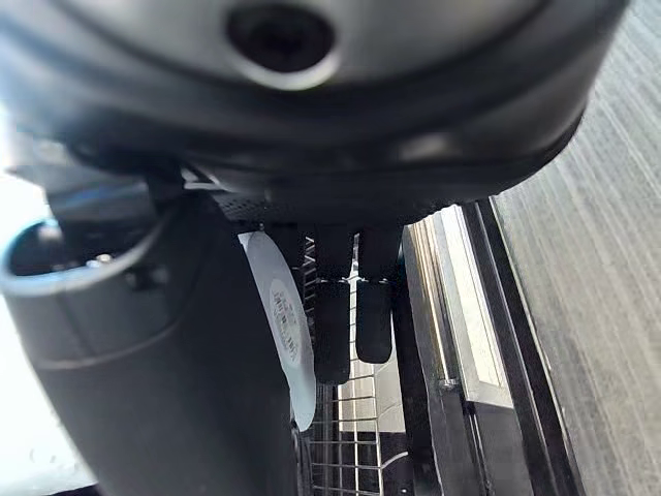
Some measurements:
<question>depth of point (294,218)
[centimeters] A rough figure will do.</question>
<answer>about 10 centimeters</answer>
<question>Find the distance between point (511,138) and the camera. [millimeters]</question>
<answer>about 56 millimeters</answer>
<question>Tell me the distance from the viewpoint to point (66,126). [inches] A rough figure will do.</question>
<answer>about 2 inches</answer>
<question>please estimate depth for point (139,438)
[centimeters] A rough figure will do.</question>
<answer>about 5 centimeters</answer>
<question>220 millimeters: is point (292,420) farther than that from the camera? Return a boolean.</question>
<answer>false</answer>
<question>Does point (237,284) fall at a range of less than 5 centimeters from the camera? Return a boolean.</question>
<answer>false</answer>
